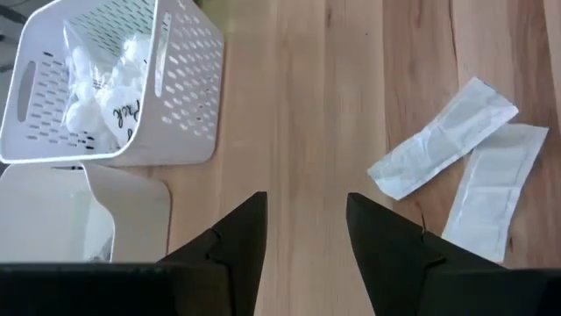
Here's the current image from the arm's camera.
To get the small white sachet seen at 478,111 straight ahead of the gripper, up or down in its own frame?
up
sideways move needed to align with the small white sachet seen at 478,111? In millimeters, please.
right 94
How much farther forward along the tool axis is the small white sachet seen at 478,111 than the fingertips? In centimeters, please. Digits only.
5.4
